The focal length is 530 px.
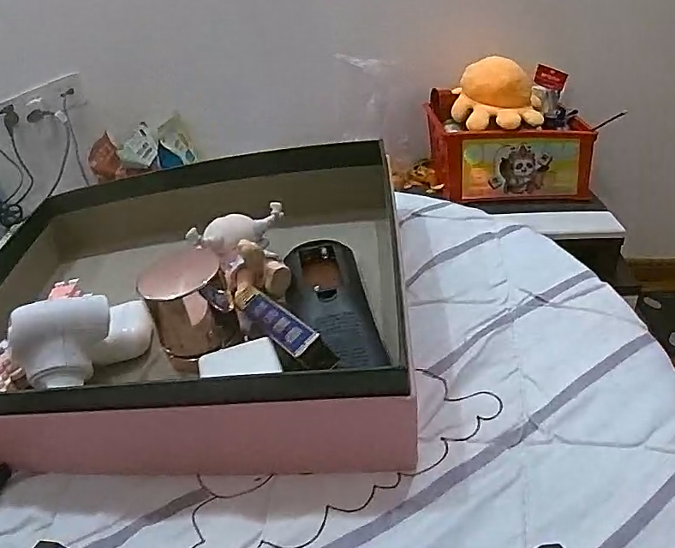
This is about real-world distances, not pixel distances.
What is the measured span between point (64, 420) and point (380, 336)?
165 mm

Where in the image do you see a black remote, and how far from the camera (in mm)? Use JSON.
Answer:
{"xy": [337, 306], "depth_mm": 288}

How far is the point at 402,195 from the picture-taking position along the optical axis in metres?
0.432

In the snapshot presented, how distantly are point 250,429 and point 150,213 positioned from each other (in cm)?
26.0

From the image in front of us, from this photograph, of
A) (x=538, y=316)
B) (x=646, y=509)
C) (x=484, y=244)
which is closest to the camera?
(x=646, y=509)

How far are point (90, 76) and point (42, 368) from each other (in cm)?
110.4

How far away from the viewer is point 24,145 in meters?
1.166

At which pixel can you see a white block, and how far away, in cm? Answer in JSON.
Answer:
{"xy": [240, 359], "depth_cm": 24.9}

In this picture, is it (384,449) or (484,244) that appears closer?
(384,449)

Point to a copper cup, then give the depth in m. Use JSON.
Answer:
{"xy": [187, 314], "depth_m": 0.256}

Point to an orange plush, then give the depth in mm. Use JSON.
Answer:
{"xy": [496, 86], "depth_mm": 981}

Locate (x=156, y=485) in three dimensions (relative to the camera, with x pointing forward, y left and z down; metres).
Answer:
(0.222, 0.085, 0.097)

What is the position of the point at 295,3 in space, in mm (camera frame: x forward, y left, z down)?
(1054, 78, -603)

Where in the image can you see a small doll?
(234, 237)

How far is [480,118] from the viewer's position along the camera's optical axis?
3.284 feet

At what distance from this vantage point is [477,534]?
18.3 cm

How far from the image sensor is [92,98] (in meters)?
1.141

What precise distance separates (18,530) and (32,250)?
0.243 m

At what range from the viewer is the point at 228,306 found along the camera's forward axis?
0.900 feet

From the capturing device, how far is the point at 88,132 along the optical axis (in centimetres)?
118.6

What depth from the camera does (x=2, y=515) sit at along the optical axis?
212mm
